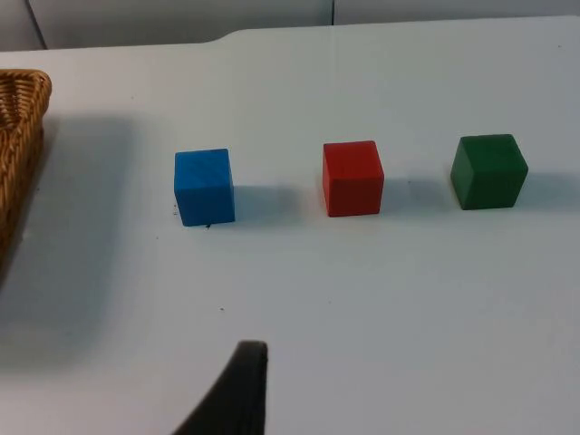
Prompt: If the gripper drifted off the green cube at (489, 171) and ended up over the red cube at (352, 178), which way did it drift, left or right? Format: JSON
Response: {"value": "left"}

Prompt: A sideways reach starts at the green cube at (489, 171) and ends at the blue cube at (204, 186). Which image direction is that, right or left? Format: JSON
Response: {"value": "left"}

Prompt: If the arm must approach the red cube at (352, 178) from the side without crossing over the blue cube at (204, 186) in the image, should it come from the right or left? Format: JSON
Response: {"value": "right"}

